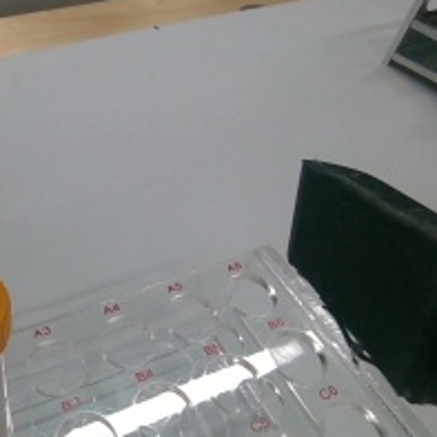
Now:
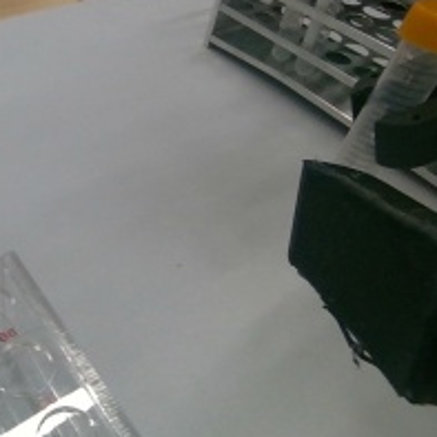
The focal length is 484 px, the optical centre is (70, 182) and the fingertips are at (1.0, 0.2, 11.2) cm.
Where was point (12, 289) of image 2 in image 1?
[271, 280]
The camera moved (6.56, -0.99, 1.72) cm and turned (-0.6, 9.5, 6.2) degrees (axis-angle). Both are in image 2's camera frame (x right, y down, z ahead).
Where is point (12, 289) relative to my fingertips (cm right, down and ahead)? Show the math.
Same point in image 1: (271, 280)
Lens distortion: small
With the camera's turn undone = (271, 280) rotated by (0.6, -9.5, -6.2) degrees = (190, 253)
Parallax in x = 190 - 12 = 178 px
Pixels from centre = 190 - 70 = 120 px
Depth = (focal length * move right - pixels from centre * move ahead) / parallax = (484 * 6.56 - 120 * 1.72) / 178 = (3175.04 - 206.4) / 178 = 2968.64 / 178 = 16.7 cm
Right of the camera = (x - centre x) * depth / focal length = (12 - 70) * 16.7 / 484 = -2.0 cm
Down from the camera = (y - centre y) * depth / focal length = (289 - 182) * 16.7 / 484 = 3.7 cm
From the fingertips = (right, down, depth) - fingertips = (-2.0, 3.7, 16.7) - (1.0, 0.2, 11.2) = (-3.0, 3.5, 5.5) cm
Between the fingers? no
